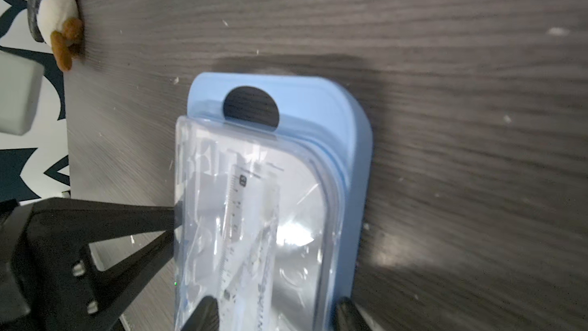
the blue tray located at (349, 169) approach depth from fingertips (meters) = 0.012
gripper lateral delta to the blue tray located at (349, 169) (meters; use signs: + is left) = -0.020
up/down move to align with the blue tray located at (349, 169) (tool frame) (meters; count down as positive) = -0.046
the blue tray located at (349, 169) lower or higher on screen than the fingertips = higher
